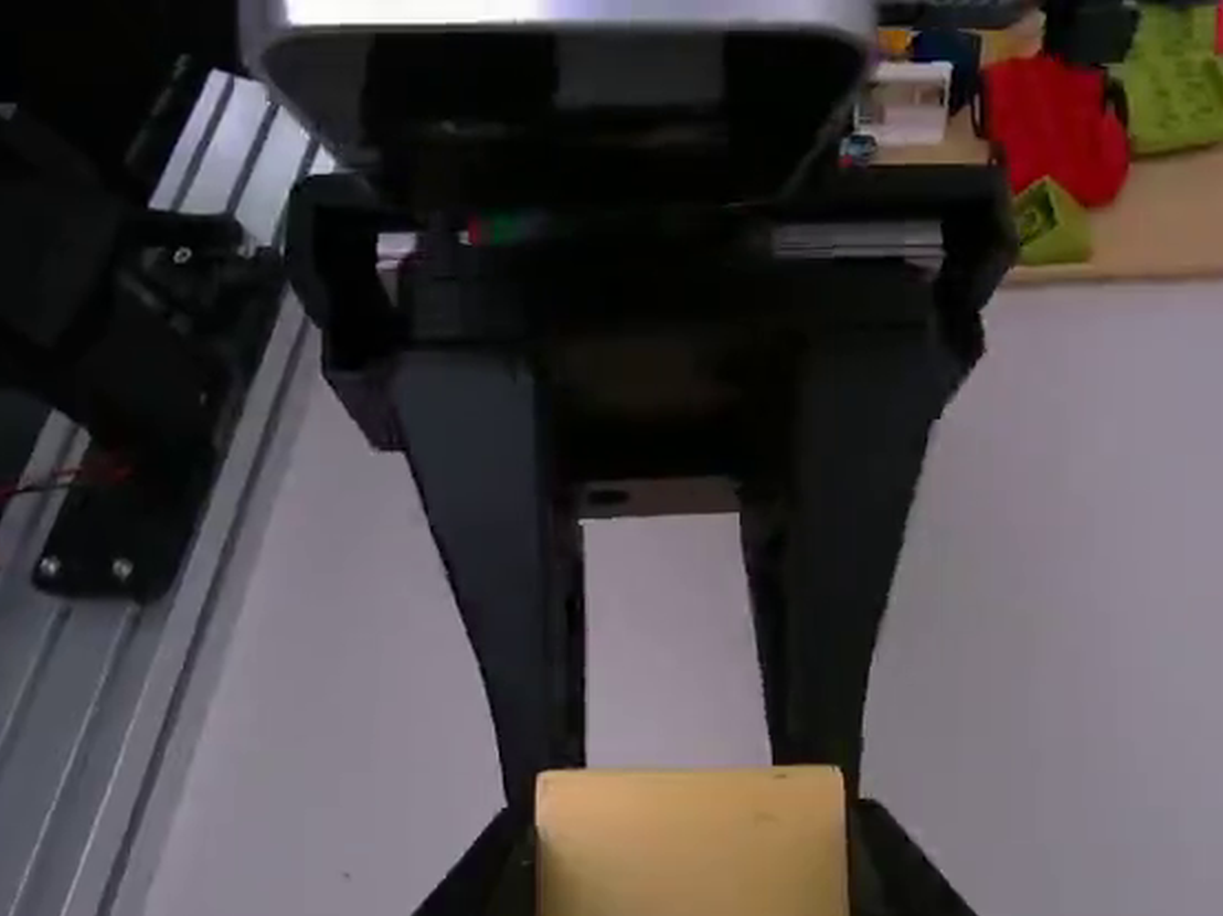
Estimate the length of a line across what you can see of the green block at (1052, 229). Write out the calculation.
Actual size ≈ 3.9 cm
Opposite edges: (1047, 179), (1056, 264)
Apparent size = √((1056 - 1047)² + (264 - 179)²) = 85 px
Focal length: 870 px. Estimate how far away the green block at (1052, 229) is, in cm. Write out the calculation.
Depth = focal length × actual size / apparent size = 870 × 3.9 / 85 = 39.9 cm
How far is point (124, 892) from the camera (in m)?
0.371
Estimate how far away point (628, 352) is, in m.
0.119
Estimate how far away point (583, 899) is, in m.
0.086
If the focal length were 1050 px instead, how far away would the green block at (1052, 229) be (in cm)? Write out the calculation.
Depth = focal length × actual size / apparent size = 1050 × 3.9 / 85 = 48.2 cm
